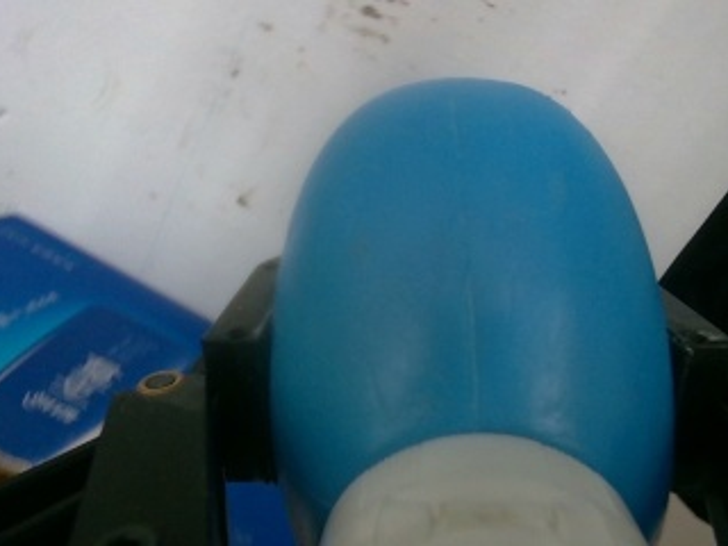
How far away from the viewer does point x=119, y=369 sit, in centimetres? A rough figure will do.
26cm
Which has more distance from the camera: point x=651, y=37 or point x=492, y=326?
point x=651, y=37
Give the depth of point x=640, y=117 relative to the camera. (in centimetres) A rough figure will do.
28cm
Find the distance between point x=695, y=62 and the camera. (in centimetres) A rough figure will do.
27cm
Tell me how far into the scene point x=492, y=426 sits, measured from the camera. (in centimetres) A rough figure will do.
6cm
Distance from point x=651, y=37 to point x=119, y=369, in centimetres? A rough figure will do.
34cm
